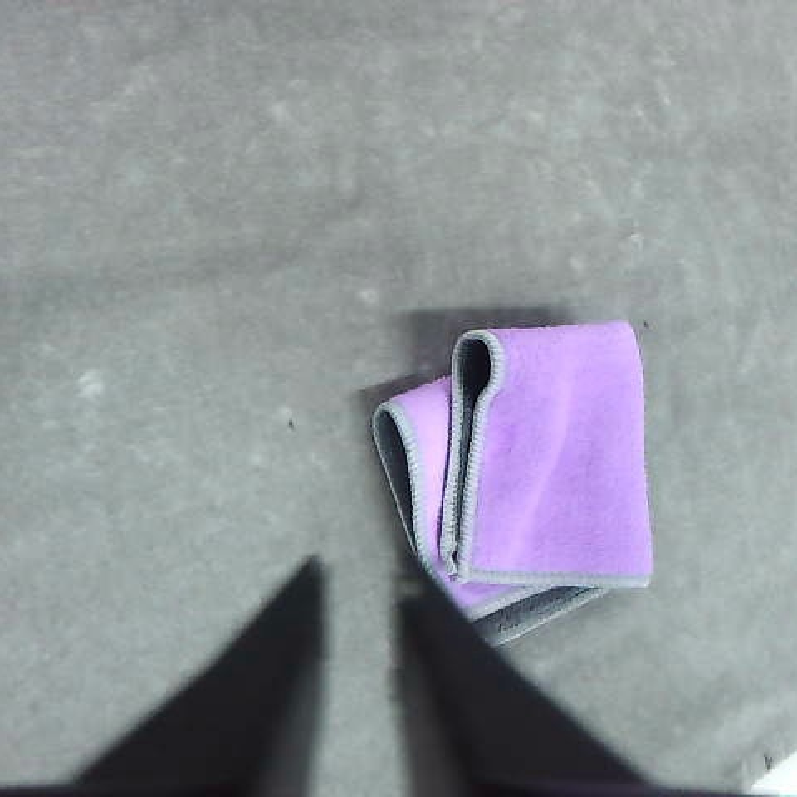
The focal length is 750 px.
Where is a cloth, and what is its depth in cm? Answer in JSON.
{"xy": [513, 457], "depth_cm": 33.6}
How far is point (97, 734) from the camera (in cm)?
26.7
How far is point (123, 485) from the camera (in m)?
0.283
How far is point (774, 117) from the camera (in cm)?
49.6
